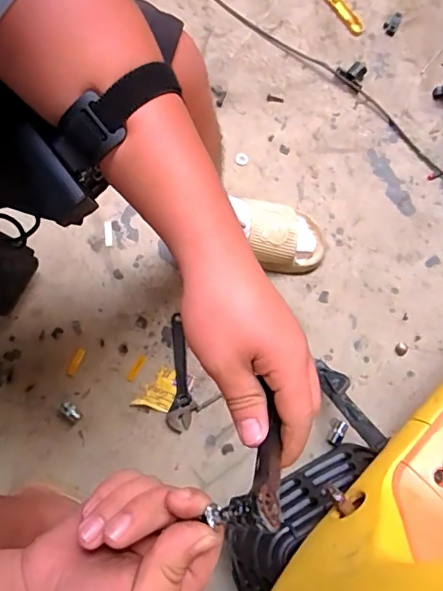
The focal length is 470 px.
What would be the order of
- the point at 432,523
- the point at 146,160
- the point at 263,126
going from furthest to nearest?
the point at 263,126 → the point at 432,523 → the point at 146,160

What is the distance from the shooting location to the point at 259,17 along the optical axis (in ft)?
3.22

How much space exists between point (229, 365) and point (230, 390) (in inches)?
0.70

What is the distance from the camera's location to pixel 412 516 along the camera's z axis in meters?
0.51

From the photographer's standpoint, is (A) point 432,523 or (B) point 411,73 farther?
(B) point 411,73

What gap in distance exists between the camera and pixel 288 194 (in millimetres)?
907

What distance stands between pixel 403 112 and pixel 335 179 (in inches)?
8.33

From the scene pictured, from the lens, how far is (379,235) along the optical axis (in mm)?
898

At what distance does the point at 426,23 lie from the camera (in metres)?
0.98

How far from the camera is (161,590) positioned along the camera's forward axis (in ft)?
0.82

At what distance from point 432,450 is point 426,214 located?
520 millimetres

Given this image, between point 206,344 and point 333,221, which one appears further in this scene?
point 333,221

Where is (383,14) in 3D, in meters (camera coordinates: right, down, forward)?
(0.339, -0.595, 0.972)

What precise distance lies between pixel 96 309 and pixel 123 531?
64.3cm

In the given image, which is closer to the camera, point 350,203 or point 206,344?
point 206,344

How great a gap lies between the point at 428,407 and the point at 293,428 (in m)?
0.36

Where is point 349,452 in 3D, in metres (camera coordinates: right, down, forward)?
(0.193, 0.237, 0.746)

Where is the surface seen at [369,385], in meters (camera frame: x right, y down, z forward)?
(0.264, 0.160, 0.876)

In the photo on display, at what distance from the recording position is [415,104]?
3.135 feet

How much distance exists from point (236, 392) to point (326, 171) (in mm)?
725

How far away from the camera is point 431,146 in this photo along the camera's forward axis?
0.94 m

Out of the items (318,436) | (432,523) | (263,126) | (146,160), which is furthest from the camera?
(263,126)

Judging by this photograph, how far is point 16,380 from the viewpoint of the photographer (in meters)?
0.85
